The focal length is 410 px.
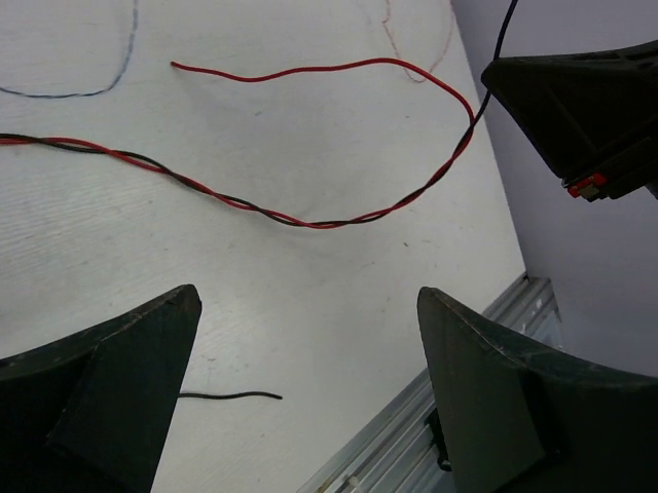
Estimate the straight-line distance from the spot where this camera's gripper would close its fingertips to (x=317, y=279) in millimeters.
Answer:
260

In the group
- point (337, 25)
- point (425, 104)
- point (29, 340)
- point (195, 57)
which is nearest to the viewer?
point (29, 340)

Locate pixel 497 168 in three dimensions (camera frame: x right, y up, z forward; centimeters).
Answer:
(28.7, 13.3, 65.4)

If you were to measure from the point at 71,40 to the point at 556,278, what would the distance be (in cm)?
75.8

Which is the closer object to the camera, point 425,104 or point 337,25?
point 337,25

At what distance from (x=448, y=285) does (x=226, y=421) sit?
0.342 metres

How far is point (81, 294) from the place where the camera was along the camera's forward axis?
280 millimetres

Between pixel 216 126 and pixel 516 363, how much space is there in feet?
1.088

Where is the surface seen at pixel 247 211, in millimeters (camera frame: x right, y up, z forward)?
(-67, 36, 366)

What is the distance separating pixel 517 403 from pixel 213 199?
1.020ft

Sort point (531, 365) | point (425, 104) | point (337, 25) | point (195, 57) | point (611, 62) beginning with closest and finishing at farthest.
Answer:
point (531, 365)
point (611, 62)
point (195, 57)
point (337, 25)
point (425, 104)

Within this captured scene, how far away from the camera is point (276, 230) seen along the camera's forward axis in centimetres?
38.3

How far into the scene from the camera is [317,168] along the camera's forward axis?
0.420 metres

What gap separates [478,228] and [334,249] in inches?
11.24

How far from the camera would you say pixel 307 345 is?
1.299ft

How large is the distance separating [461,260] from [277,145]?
0.321m

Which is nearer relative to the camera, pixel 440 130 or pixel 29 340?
pixel 29 340

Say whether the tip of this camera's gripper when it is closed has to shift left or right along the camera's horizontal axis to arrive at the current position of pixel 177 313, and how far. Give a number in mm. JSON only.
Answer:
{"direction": "left", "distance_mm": 42}

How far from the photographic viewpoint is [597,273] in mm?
659

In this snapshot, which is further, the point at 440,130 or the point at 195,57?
the point at 440,130

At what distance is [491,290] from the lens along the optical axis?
61.5 centimetres

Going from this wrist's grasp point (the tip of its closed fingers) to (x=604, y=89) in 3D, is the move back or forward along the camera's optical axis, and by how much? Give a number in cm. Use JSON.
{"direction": "forward", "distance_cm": 6.3}

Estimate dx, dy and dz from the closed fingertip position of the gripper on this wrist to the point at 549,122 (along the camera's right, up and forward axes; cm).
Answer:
(13.9, 9.2, 8.5)

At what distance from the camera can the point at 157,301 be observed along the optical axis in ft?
0.407

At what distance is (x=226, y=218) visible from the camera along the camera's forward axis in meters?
0.353

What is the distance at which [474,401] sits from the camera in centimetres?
9.5

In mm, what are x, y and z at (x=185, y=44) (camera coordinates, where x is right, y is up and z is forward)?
(-116, 176, 342)
